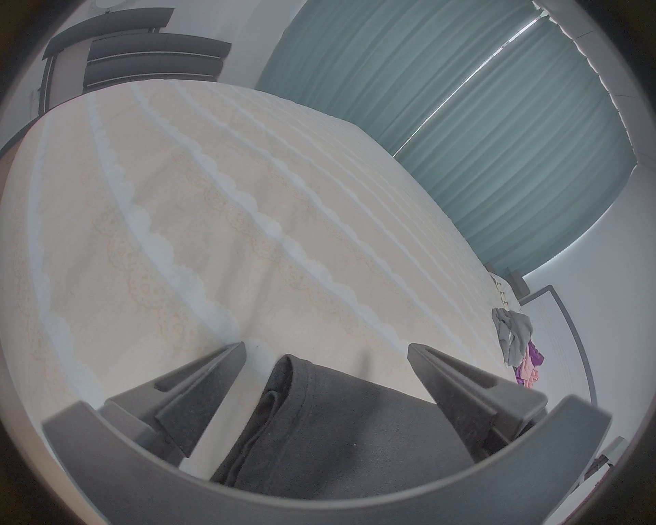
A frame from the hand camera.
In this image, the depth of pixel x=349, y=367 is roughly 0.112m.
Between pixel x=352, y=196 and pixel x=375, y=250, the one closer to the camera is pixel x=375, y=250.
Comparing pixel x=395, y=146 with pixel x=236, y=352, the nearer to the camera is pixel x=236, y=352.
